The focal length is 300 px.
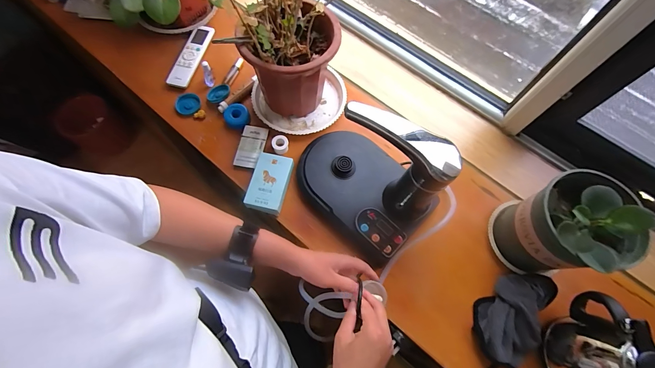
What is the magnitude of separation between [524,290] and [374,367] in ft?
1.101

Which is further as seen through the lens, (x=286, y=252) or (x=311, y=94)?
(x=311, y=94)

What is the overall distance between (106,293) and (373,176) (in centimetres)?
46.3

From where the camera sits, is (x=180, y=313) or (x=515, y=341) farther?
(x=515, y=341)

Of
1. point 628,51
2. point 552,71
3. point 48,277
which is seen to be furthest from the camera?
point 552,71

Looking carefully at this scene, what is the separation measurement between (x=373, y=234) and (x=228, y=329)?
11.58 inches

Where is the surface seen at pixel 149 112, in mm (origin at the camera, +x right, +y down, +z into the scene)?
(-879, -354, 1466)

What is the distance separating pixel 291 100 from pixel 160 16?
0.923ft

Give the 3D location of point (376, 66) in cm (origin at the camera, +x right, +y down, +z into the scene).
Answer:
(11.7, -28.4, 72.5)

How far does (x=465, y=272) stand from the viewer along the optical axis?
0.579 m

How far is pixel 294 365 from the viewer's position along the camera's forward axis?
53.4cm

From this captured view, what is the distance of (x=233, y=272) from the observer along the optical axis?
42.4 cm

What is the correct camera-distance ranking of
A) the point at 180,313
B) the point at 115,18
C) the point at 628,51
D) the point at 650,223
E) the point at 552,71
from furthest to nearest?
the point at 115,18, the point at 552,71, the point at 628,51, the point at 650,223, the point at 180,313

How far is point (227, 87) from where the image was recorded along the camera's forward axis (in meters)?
0.681

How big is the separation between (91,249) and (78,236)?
1.6 cm

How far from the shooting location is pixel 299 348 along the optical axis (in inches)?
27.92

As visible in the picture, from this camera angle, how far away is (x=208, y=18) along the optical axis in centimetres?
75.7

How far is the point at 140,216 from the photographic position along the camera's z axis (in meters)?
0.366

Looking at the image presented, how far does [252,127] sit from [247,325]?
16.02 inches

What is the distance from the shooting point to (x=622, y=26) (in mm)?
437

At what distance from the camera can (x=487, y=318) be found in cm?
53.4

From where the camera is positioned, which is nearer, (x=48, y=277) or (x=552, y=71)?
(x=48, y=277)

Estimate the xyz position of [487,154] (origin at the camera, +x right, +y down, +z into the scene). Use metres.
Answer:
(0.357, -0.066, 0.677)
